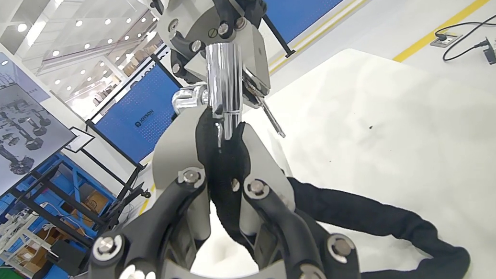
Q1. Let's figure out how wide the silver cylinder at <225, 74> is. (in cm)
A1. 1.7 centimeters

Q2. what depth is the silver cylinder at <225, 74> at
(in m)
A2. 0.113 meters

